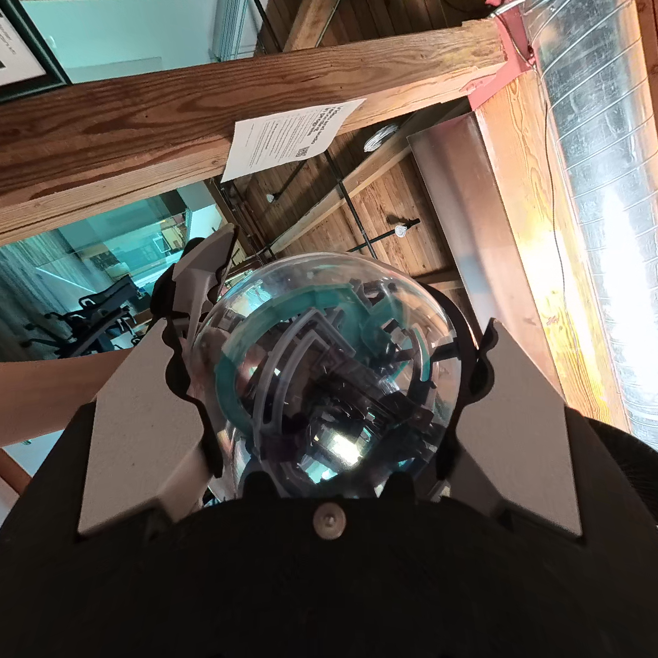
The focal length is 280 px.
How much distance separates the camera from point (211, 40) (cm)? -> Estimated at 280.3 cm.
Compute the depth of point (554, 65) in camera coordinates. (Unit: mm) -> Its depth is about 1005 mm.
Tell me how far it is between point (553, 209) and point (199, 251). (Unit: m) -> 1.853 m or so.
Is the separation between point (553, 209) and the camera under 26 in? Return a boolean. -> False
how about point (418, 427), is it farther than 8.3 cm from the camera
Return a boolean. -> True
